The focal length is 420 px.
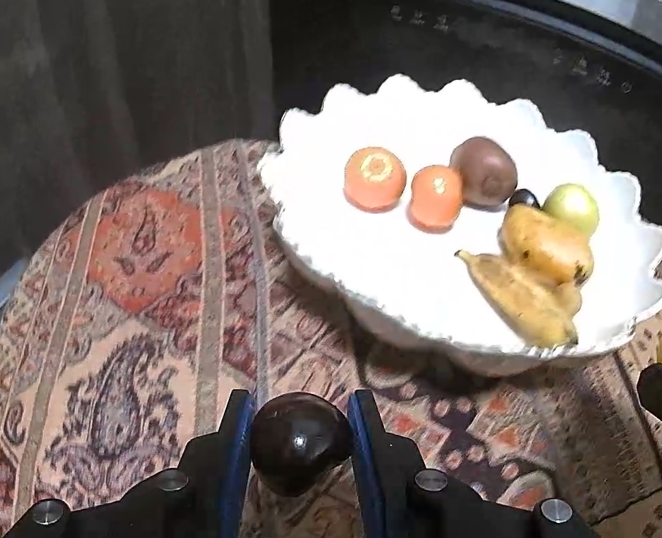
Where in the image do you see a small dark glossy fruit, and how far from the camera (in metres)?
(299, 442), 0.100 metres

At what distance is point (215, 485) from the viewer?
7.3cm

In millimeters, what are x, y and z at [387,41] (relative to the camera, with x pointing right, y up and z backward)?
(72, 274, -452)

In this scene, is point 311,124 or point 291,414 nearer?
point 291,414

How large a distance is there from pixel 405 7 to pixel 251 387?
17.05 inches

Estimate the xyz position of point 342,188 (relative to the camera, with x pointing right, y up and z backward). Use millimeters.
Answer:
(9, 61, -315)

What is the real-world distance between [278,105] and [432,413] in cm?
50.9

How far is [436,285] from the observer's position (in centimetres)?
26.9

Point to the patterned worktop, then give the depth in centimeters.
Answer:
[142,309], 25.1 centimeters

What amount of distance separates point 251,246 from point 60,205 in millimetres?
245

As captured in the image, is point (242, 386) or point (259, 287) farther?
point (259, 287)

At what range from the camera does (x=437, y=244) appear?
0.295 meters

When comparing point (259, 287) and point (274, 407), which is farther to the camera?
point (259, 287)

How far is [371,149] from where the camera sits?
0.302m

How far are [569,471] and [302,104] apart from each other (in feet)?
1.784

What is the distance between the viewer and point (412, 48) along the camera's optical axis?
1.453 feet

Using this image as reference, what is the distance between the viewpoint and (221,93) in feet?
1.764

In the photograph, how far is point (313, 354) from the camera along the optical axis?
0.238 metres

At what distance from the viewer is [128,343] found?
9.15 inches
